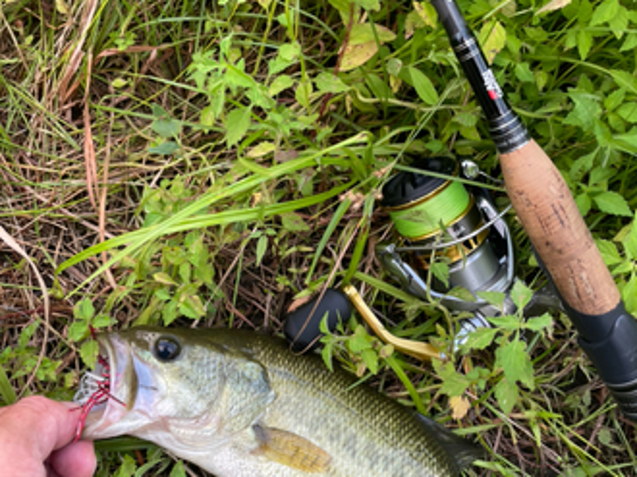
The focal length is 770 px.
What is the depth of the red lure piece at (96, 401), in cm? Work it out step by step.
Edges: (106, 360), (74, 441)
Real size ~ 4.6 cm
Apparent size = sqrt((106 - 74)**2 + (441 - 360)**2) = 87 px
Depth = focal length * real size / apparent size = 770 * 4.6 / 87 = 40.7 cm
